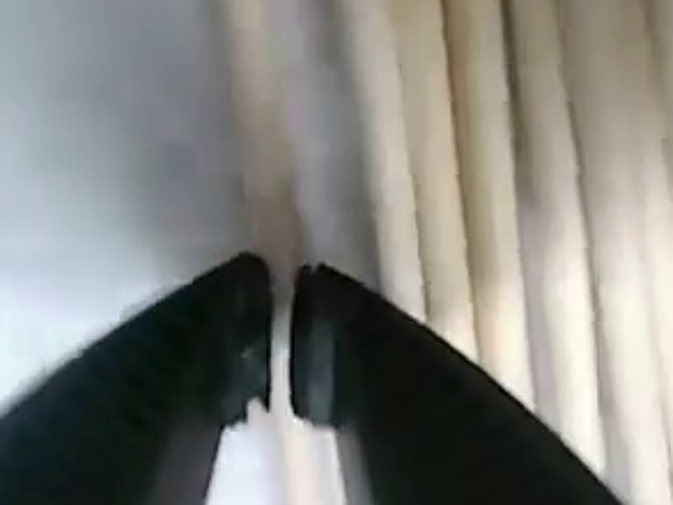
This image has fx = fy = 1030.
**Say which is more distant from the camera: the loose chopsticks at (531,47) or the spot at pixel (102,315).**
spot at pixel (102,315)

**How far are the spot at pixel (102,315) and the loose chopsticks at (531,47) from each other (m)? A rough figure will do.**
0.07

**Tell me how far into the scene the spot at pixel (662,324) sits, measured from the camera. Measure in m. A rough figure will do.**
0.15

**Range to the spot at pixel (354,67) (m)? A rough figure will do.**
0.13

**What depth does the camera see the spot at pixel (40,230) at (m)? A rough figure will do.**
0.15

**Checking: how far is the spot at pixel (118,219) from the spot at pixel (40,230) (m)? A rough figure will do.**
0.01

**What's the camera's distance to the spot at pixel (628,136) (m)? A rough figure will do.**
0.14

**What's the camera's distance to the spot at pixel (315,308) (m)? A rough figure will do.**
0.13

